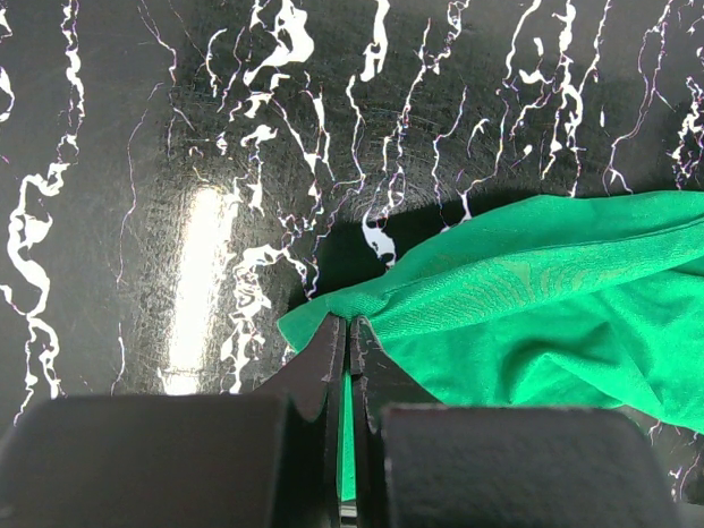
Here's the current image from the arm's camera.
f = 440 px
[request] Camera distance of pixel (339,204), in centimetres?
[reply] Pixel (339,204) sits about 29.4 centimetres away.
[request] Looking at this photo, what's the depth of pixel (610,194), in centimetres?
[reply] 32.0 centimetres or so.
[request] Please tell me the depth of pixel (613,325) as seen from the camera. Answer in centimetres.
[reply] 31.8 centimetres, roughly.
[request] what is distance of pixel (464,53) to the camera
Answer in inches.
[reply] Close to 11.4 inches.
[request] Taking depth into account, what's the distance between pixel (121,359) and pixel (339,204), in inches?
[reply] I'd say 7.0 inches.
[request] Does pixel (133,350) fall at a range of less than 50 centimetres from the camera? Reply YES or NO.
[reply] YES
